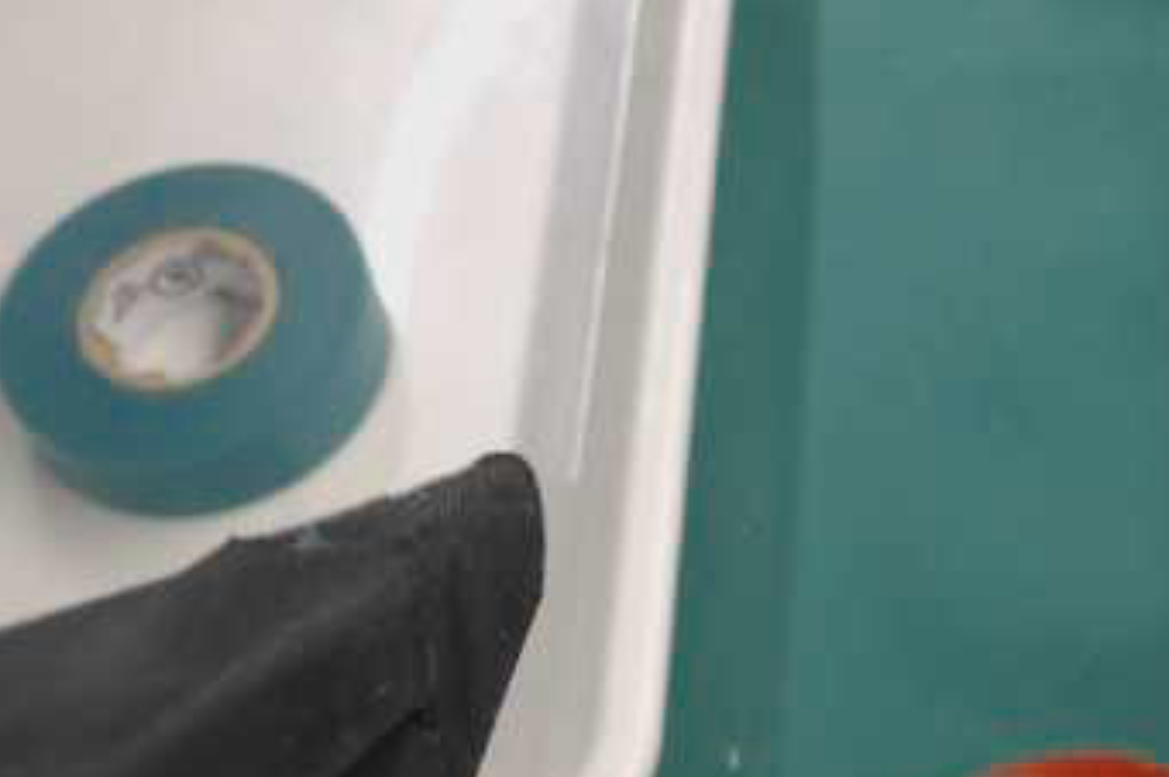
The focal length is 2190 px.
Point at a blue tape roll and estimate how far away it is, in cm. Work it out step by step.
Position in the image: (190, 338)
Edge pixels: (11, 405), (369, 275)
Apparent size = √((369 - 11)² + (405 - 275)²) = 381 px
Physical size ≈ 6.9 cm
Distance = focal length · physical size / apparent size = 2190 · 6.9 / 381 = 39.7 cm
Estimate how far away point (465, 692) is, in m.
0.15
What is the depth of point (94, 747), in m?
0.10
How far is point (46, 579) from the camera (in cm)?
40.6
